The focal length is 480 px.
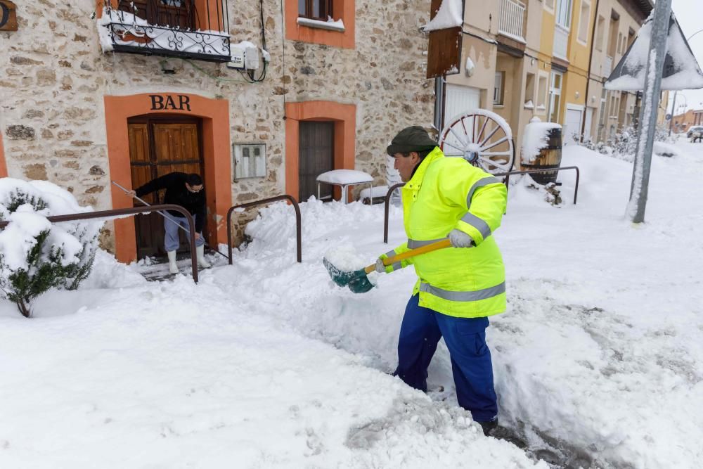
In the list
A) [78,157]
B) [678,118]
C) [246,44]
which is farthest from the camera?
[678,118]

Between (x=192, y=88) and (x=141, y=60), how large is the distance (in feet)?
2.18

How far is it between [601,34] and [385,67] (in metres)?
15.2

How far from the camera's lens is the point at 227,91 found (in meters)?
6.32

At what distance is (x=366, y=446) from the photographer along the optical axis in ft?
7.32

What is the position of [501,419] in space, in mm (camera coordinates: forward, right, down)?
(2928, 910, 1121)

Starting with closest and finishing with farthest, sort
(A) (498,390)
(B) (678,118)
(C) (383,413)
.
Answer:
(C) (383,413) → (A) (498,390) → (B) (678,118)

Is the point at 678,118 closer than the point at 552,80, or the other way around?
the point at 552,80

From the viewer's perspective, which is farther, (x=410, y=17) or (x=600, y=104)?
(x=600, y=104)

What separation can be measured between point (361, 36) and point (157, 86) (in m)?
3.48

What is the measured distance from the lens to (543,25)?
43.7ft

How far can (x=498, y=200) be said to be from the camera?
240cm

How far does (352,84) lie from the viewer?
7.70m

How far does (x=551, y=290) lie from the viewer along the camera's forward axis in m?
4.10

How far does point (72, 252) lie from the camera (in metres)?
3.30

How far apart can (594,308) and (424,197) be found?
199 centimetres

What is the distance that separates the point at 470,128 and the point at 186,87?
548cm

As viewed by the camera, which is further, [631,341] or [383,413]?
[631,341]

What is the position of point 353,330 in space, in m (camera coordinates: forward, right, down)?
(3.95, 0.01, 0.78)

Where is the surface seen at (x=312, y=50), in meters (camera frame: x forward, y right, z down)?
(7.12, -0.58, -2.72)

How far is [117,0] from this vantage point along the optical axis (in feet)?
17.5

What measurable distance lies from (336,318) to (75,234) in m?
2.12

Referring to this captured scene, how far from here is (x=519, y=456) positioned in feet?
7.52
